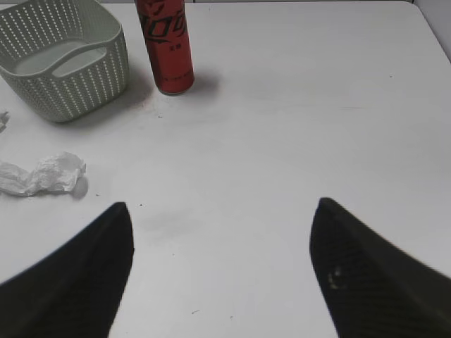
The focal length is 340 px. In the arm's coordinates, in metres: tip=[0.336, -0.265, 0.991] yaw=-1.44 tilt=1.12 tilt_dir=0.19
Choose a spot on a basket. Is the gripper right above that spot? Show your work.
Basket: at (65, 59)
Spot straight below the gripper: below the image
Error right in the image ≈ -0.182 m
Error up in the image ≈ 0.271 m
Image right, in the arm's axes = (cos(yaw), sin(yaw)) = (cos(-1.44), sin(-1.44)) = (0.130, -0.991)
Image up, in the arm's axes = (-sin(yaw), cos(yaw)) = (0.991, 0.130)
Move = error right × image right + error up × image up = -0.182 × (0.130, -0.991) + 0.271 × (0.991, 0.130) = (0.245, 0.216) m
Goal = tip + move = (0.336, -0.265) + (0.245, 0.216) = (0.581, -0.049) m
Distance to move = √(0.245² + 0.216²) = 0.327 m
Lined up (within 0.02 m)? 0.327 ≥ 0.02, so no
